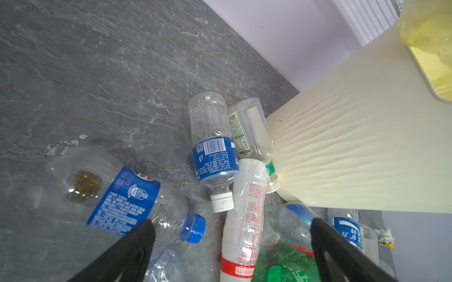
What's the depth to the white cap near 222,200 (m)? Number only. 0.212
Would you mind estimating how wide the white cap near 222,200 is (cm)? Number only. 2.8
